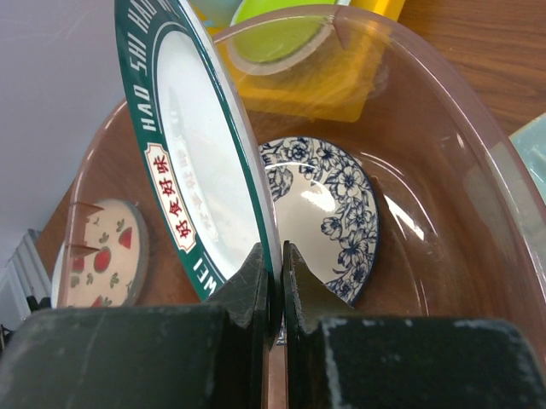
the surface at 226,168 camera distance (centimetres): 18.2
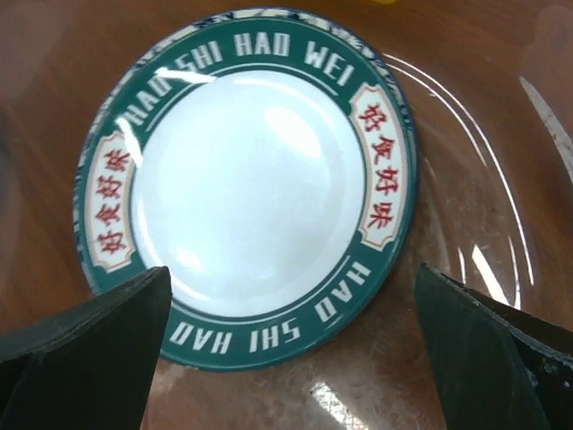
the surface at 109,249 camera distance (centimetres): 25.8
